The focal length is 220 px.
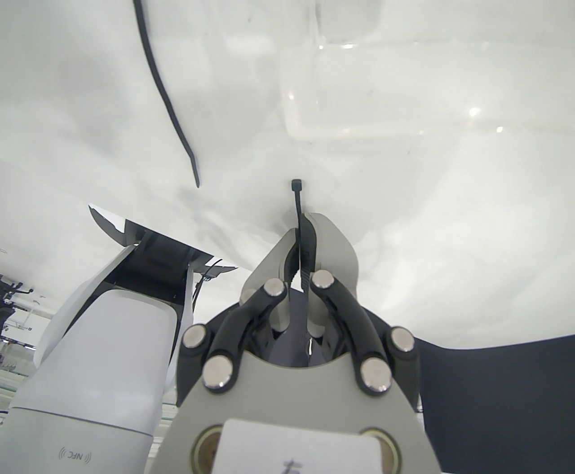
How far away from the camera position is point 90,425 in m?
0.243

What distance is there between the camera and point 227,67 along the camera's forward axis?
0.211ft

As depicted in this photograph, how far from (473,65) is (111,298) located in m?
0.515

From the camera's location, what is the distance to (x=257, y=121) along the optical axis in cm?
7.7

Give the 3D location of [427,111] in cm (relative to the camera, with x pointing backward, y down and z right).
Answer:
(-7.0, -3.8, 4.2)

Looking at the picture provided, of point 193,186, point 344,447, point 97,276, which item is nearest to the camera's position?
point 344,447

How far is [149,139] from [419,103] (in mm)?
103

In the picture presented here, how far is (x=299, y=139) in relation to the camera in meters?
0.082

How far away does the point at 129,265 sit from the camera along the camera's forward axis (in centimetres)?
59.8

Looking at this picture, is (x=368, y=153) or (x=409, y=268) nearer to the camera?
(x=368, y=153)

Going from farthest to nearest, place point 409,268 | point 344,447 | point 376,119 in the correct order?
1. point 409,268
2. point 376,119
3. point 344,447

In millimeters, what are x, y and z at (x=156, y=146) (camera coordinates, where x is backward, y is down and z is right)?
(-89, -35, -61)

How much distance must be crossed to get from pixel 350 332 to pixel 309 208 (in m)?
0.062

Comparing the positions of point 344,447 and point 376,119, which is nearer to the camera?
point 344,447

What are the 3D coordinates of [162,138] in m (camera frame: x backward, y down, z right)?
(-0.085, -0.036, -0.056)

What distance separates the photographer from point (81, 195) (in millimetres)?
117

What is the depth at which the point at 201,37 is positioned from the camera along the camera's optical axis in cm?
5.8

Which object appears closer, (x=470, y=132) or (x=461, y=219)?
(x=470, y=132)

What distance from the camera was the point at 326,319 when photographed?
84 millimetres

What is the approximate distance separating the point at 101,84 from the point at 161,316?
17.15 inches

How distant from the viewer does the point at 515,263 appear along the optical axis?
0.136 meters

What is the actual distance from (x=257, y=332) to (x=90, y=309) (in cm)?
43.0

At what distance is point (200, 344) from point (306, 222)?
6.9cm
